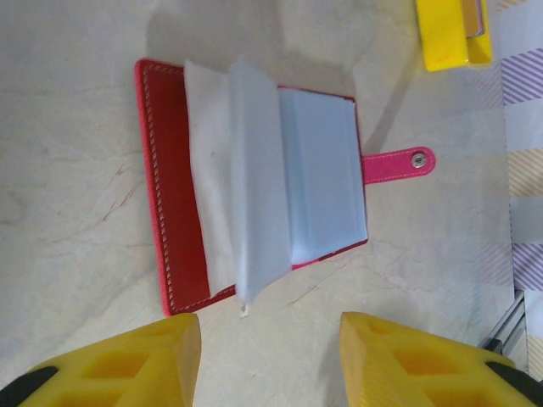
Under 200 millimeters from my fingertips to the red folding card holder seen at (x=161, y=95)? (yes/no) Yes.
Where's the small yellow plastic tray seen at (x=450, y=47) relative to you, gripper frame, all three ways? 174 millimeters to the right, 70 millimeters up and 279 millimeters forward.
Is the metal snap seen at (x=419, y=158) inside 130 millimeters of the manipulator's finger tips? (yes/no) No.
